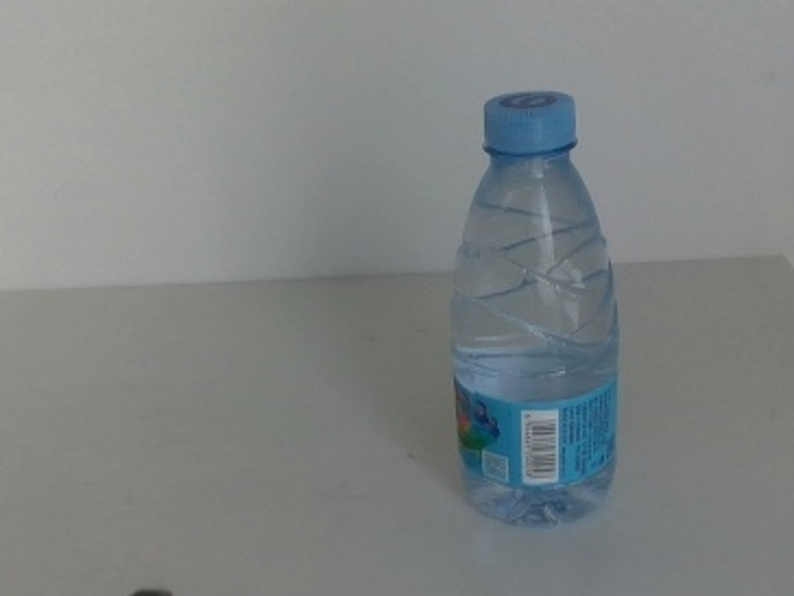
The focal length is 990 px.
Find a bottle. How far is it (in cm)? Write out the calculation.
Pixel: (535, 328)
Opposite edges: (535, 92), (535, 525)
Size in pixels = 525 − 92 = 433 px
Real size ≈ 16.8 cm
Distance = focal length × real size ÷ size in pixels = 990 × 16.8 ÷ 433 = 38.4 cm
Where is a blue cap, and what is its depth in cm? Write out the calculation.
Pixel: (531, 118)
Opposite edges: (485, 123), (574, 123)
Size in pixels = 574 − 485 = 89 px
Real size ≈ 3.0 cm
Distance = focal length × real size ÷ size in pixels = 990 × 3.0 ÷ 89 = 33.4 cm
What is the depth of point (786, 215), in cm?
61.9
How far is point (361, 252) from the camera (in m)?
0.643
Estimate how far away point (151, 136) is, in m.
0.603
